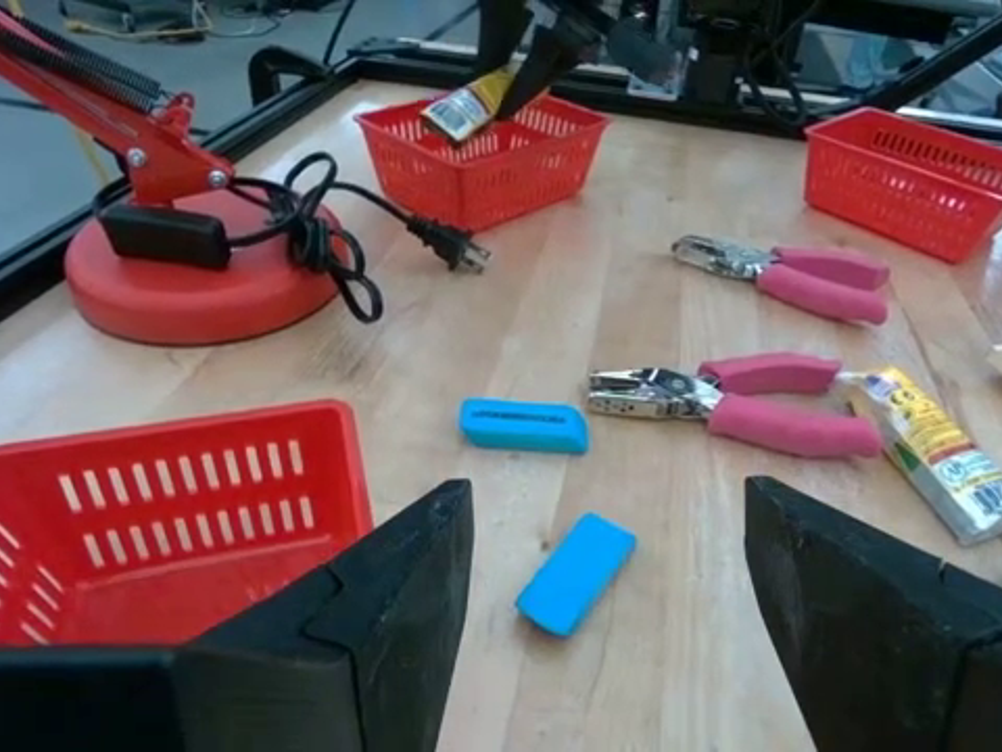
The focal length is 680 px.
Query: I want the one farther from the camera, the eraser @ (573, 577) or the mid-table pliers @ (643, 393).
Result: mid-table pliers
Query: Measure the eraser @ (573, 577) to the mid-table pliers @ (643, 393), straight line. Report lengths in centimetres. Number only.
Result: 11.3
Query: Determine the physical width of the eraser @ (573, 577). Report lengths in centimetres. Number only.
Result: 2.3
